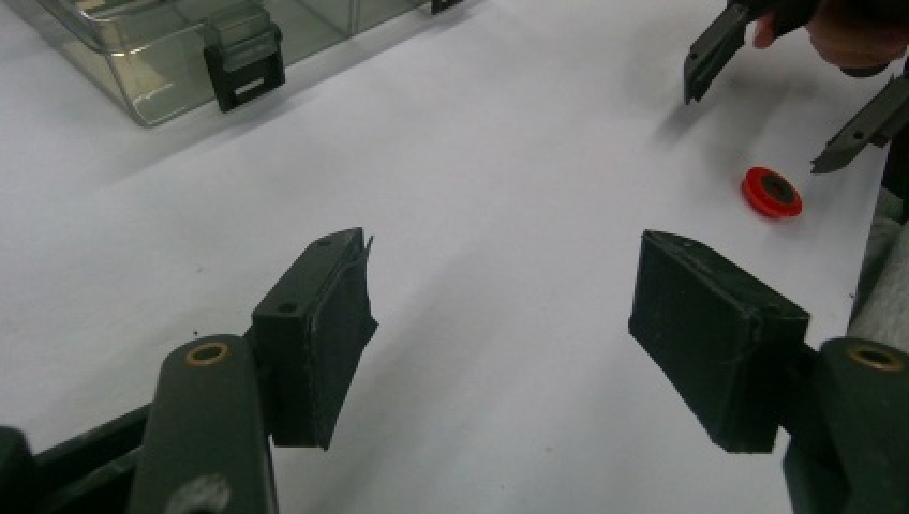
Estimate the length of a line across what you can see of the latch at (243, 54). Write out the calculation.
Actual size ≈ 2.6 cm
Endpoints: (206, 66), (280, 43)
Size in pixels = √((280 − 206)² + (66 − 43)²) = 77 px
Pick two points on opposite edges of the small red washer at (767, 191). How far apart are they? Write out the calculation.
Actual size ≈ 2.6 cm
Endpoints: (749, 173), (791, 215)
Size in pixels = √((791 − 749)² + (215 − 173)²) = 59 px
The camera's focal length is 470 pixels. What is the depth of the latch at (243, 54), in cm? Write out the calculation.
Depth = focal length × actual size ÷ size in pixels = 470 × 2.6 ÷ 77 = 15.9 cm
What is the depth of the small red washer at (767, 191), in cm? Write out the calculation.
Depth = focal length × actual size ÷ size in pixels = 470 × 2.6 ÷ 59 = 20.7 cm
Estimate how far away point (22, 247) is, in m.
0.131
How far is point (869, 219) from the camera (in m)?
0.235
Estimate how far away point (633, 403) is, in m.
0.151
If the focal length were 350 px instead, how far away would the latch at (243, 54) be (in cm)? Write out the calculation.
Depth = focal length × actual size ÷ size in pixels = 350 × 2.6 ÷ 77 = 11.8 cm
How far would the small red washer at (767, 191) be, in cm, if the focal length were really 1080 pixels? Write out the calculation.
Depth = focal length × actual size ÷ size in pixels = 1080 × 2.6 ÷ 59 = 47.6 cm
